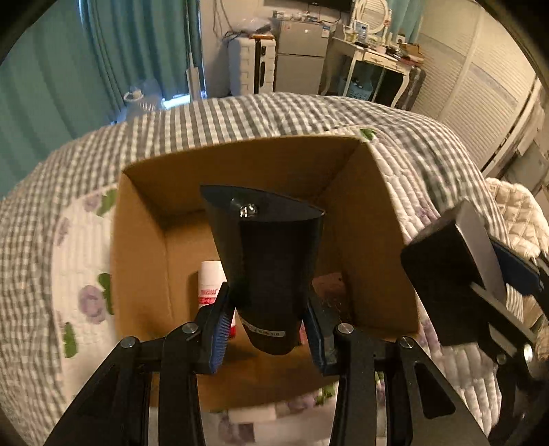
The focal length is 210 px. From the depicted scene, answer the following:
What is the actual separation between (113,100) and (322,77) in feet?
6.29

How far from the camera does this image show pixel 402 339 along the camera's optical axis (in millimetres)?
65

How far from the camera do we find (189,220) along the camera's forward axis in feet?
0.76

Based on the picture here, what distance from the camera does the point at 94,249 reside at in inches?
7.58

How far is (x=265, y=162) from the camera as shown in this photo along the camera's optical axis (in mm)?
181

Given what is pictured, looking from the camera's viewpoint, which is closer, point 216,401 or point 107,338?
point 216,401

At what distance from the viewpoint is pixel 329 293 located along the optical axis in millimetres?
225

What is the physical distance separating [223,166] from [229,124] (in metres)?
0.18

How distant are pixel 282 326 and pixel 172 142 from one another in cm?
30.1

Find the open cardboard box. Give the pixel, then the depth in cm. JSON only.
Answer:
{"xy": [374, 240], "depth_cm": 18.1}

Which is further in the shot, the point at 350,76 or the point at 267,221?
the point at 350,76

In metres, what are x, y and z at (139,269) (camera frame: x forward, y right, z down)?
(0.145, -0.110, 0.037)

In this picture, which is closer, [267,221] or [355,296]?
[267,221]

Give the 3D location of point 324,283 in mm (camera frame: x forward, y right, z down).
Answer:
(229, 57, 68)

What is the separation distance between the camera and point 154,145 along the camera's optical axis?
277 millimetres

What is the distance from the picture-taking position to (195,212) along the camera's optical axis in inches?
9.23

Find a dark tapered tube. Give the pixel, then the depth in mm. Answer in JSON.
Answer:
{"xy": [271, 271], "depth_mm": 60}

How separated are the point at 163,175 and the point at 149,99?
131.4cm

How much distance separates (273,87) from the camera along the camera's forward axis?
141.8 centimetres
